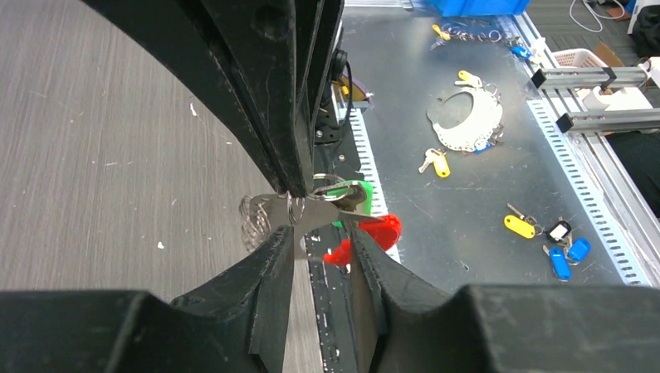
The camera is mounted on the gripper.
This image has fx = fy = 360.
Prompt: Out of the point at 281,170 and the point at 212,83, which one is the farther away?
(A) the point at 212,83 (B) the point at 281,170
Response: B

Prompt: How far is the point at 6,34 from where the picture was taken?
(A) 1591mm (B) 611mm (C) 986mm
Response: B

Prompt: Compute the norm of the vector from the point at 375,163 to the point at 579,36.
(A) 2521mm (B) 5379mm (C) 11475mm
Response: A

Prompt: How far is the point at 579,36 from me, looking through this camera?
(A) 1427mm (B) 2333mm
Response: B

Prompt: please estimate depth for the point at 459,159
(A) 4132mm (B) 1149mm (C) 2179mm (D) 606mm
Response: D

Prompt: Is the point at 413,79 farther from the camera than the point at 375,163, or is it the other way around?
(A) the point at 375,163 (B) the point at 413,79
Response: B

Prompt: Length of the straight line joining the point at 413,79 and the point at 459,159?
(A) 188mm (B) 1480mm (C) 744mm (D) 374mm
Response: A

